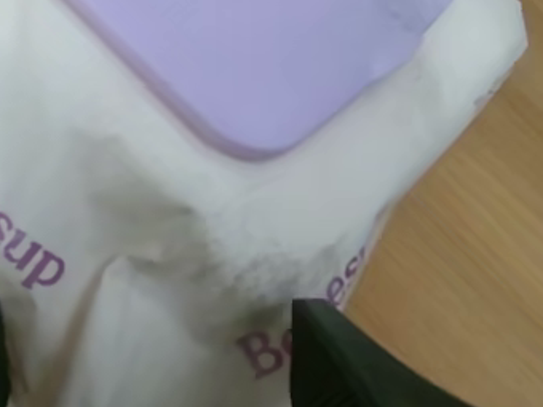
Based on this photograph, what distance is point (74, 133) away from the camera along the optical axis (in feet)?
0.37

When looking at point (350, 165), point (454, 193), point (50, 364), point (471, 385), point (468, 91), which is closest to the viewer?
point (50, 364)

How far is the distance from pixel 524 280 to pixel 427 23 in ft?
0.43

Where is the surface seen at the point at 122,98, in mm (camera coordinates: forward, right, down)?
(114, -28, -20)

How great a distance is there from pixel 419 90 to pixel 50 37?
90 mm

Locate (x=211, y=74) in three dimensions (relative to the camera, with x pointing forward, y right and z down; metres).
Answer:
(0.119, -0.012, -0.025)

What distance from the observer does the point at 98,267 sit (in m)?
0.11

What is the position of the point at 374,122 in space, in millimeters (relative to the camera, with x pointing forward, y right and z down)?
(143, 23, -19)

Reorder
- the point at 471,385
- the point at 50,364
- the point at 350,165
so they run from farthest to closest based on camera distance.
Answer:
the point at 471,385
the point at 350,165
the point at 50,364

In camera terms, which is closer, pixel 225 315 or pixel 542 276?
pixel 225 315

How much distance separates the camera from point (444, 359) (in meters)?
0.21

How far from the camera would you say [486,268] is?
24.2cm

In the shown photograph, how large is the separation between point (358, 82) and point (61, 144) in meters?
0.07

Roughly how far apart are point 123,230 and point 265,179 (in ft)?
0.10

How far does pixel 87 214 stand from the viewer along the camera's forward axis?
11.3 centimetres

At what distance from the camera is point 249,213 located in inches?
4.69

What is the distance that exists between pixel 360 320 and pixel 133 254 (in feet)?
0.36

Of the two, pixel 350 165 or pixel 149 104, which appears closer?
pixel 149 104

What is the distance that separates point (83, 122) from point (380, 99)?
0.228ft

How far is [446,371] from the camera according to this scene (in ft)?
0.69

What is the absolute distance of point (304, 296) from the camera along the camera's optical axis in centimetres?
12.8

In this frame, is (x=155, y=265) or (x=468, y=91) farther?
(x=468, y=91)

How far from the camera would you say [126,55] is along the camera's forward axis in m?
0.11
